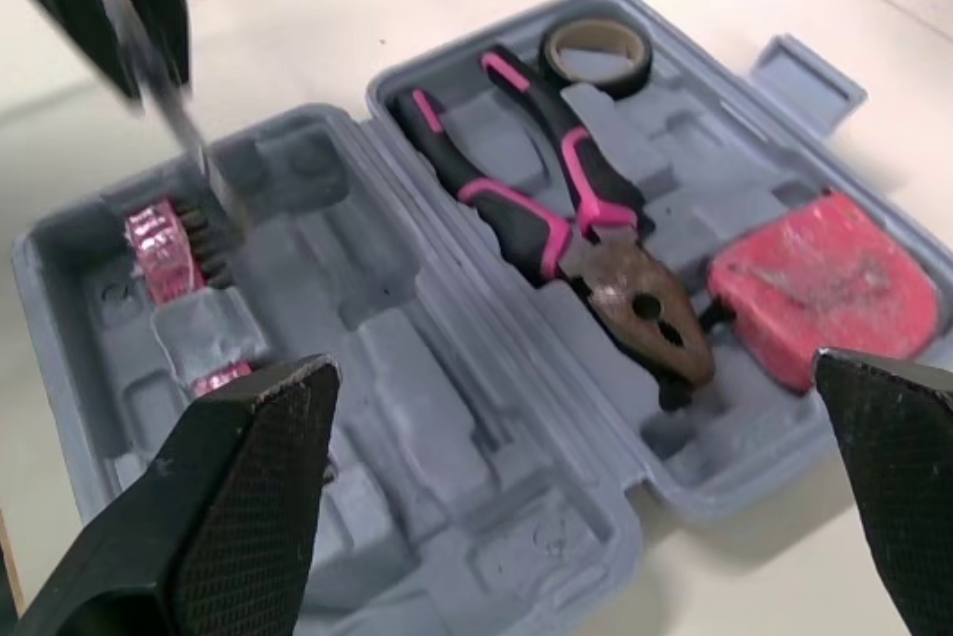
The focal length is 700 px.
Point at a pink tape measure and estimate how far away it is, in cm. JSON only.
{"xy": [822, 288], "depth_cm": 20.3}
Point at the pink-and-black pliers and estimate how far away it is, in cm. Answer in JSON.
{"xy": [577, 238], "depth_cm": 22.7}
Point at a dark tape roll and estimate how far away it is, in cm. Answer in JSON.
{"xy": [598, 53], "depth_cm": 27.9}
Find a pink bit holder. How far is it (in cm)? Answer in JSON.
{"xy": [164, 238], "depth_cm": 22.9}
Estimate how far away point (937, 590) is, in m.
0.074
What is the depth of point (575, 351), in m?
0.203
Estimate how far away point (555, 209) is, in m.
0.241
